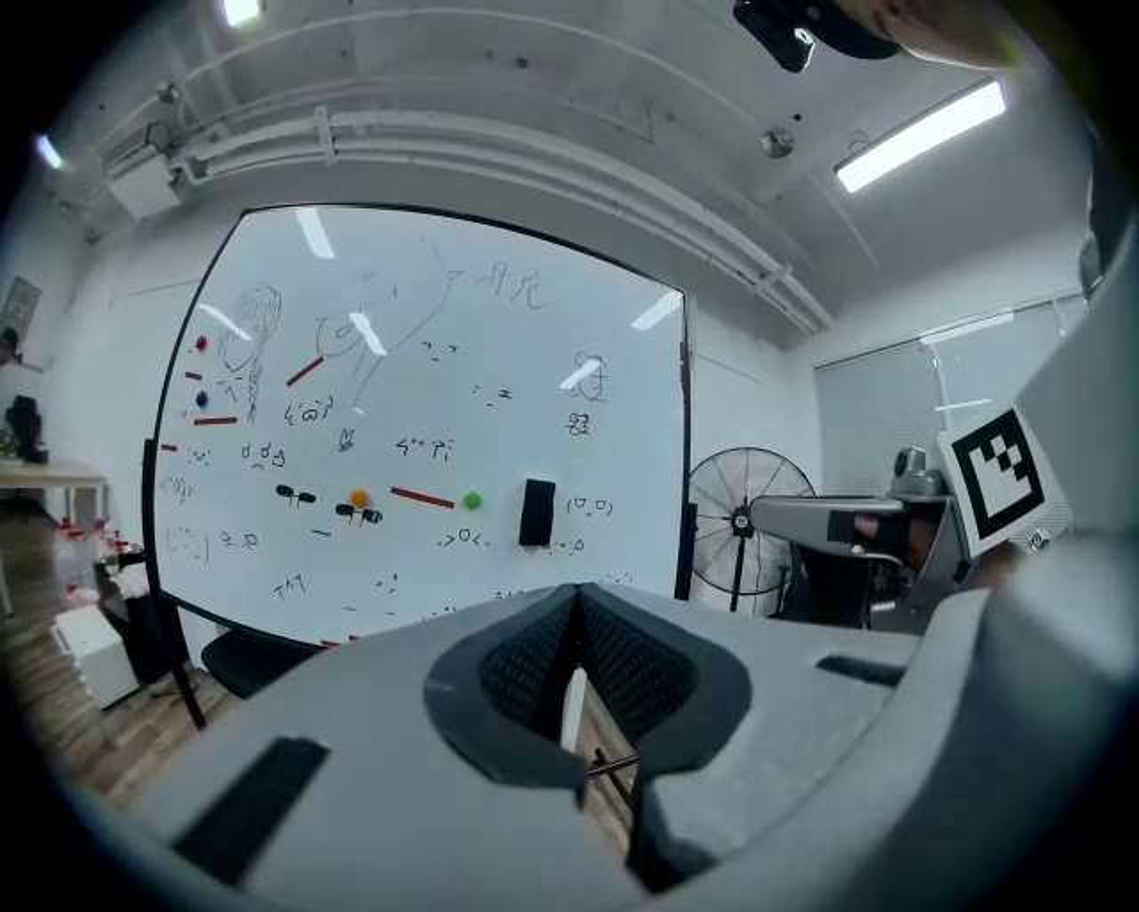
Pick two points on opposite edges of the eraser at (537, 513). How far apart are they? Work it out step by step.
True size: about 10.9 cm
Edges: (534, 545), (541, 481)
Size in the image = sqrt((541 - 534)^2 + (545 - 481)^2) = 64 px
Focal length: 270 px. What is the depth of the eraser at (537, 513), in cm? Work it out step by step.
Depth = focal length * true size / size in the image = 270 * 10.9 / 64 = 46.0 cm
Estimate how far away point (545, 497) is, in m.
0.451
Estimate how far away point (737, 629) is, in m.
0.065
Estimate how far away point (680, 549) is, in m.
0.581
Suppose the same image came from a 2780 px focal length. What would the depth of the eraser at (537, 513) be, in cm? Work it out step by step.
Depth = focal length * true size / size in the image = 2780 * 10.9 / 64 = 473.5 cm
